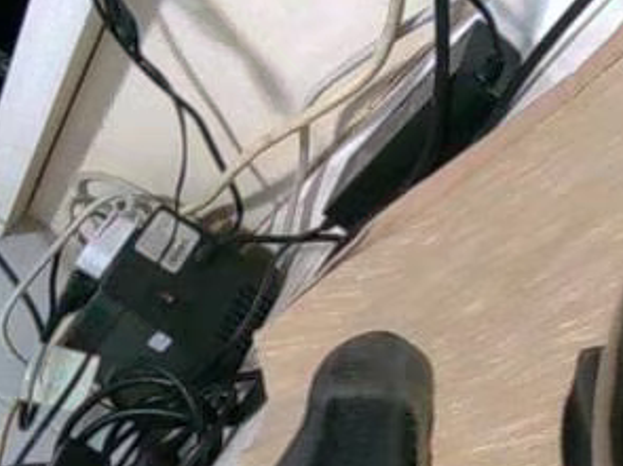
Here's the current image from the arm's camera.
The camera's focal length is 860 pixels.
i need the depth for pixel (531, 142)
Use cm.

34 centimetres

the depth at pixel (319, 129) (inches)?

22 inches

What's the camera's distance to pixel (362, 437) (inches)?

3 inches

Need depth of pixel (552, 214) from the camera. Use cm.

28 centimetres

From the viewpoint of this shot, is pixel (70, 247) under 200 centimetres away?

yes

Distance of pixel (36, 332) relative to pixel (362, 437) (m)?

0.71 metres

